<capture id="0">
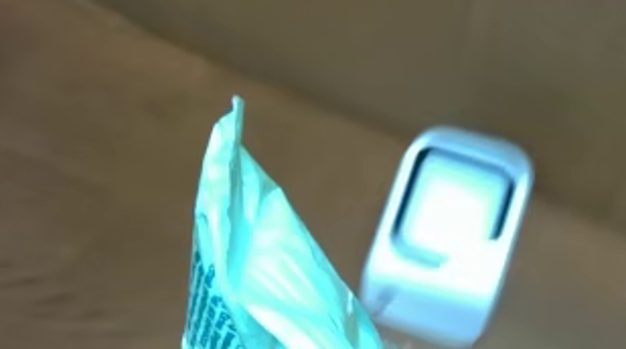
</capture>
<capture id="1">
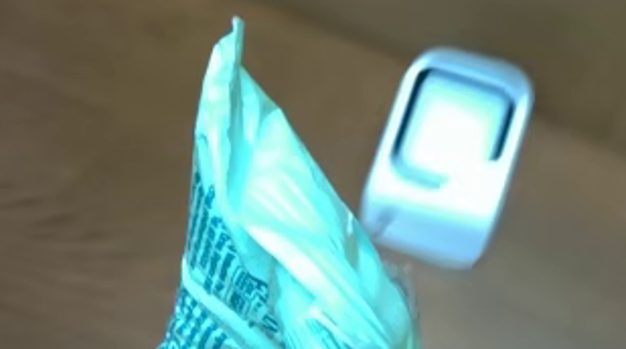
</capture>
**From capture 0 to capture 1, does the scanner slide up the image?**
yes

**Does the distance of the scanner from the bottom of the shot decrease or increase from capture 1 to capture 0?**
decrease

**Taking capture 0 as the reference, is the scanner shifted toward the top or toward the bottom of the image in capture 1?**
toward the top

